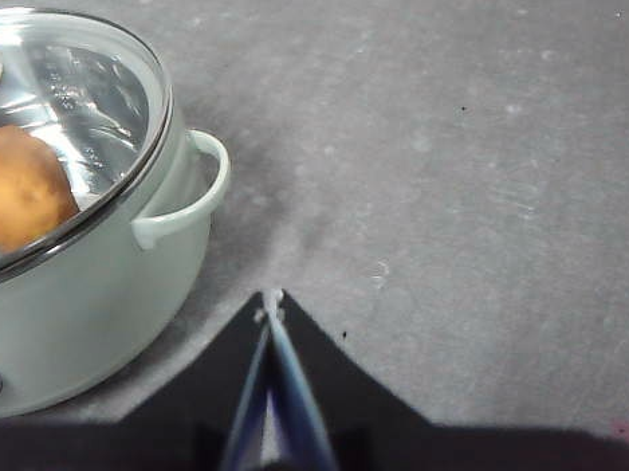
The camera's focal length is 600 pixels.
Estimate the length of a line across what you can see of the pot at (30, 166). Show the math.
Actual span ≈ 24.5 cm
Opposite edges: (30, 10), (30, 409)
Apparent span = 409 - 10 = 399 px
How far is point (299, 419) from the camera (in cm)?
9.2
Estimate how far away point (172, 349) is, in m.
0.39
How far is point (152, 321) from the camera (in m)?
0.35
